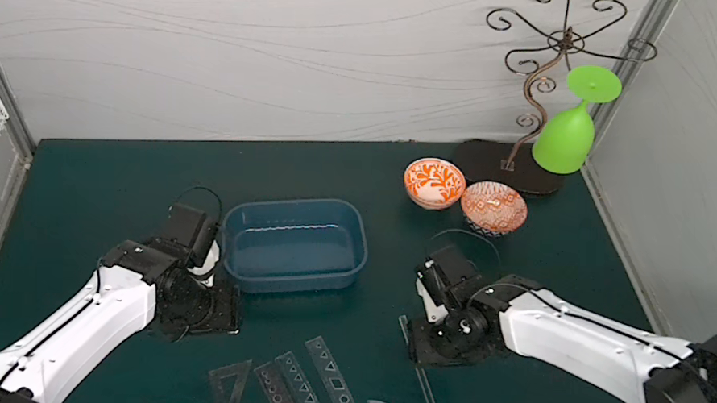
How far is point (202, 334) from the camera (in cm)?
77.5
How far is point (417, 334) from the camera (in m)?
0.823
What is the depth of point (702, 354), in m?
0.483
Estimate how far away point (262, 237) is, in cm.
108.3
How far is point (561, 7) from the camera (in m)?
0.980
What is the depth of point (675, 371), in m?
0.484
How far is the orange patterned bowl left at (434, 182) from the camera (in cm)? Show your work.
Endpoints: (403, 182), (465, 182)
Real size ≈ 11.6 cm
Size in the image = 465 - 403 = 62 px
Focal length ≈ 590 px
Depth = focal length × real size / size in the image = 590 × 11.6 / 62 = 110.4 cm
